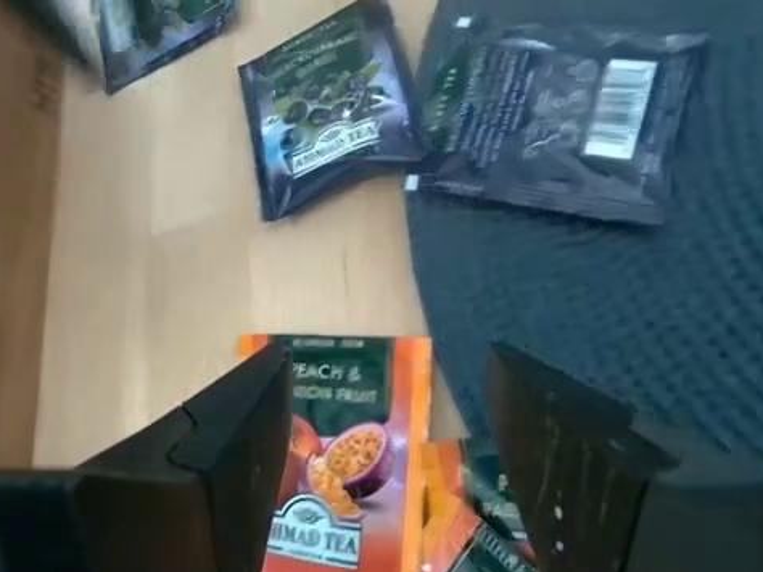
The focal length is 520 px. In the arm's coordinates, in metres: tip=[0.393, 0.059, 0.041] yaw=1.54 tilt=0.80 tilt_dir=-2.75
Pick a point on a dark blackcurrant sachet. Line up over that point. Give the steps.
Dark blackcurrant sachet: pixel (335, 123)
Going straight down, the gripper lands at: (441, 405)
Gap right in the image: about -0.030 m
Gap up in the image: about 0.099 m
Image right, in the arm's axes = (cos(yaw), sin(yaw)) = (cos(1.54), sin(1.54)) = (0.031, 1.000)
Image up, in the arm's axes = (-sin(yaw), cos(yaw)) = (-1.000, 0.031)
Move = gap right * image right + gap up * image up = -0.030 * (0.031, 1.000) + 0.099 * (-1.000, 0.031) = (-0.100, -0.027) m
New position = tip + move = (0.393, 0.059) + (-0.100, -0.027) = (0.293, 0.032) m
Length of the move = sqrt((-0.100)^2 + (-0.027)^2) = 0.104 m
Already lined up (within 0.02 m)? 0.104 >= 0.02, so no
